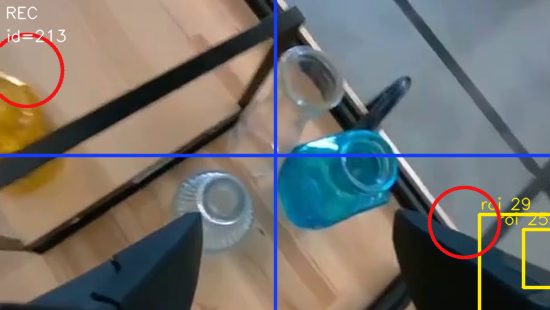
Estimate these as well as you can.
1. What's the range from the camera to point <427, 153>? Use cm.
156 cm
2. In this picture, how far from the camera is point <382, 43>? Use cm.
167 cm
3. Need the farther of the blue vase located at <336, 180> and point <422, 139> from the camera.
point <422, 139>
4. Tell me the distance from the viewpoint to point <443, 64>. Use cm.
176 cm
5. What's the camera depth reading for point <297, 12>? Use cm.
22 cm
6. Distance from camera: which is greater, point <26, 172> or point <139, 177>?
point <139, 177>
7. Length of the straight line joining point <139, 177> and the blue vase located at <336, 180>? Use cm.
16 cm
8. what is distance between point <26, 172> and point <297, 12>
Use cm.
17 cm
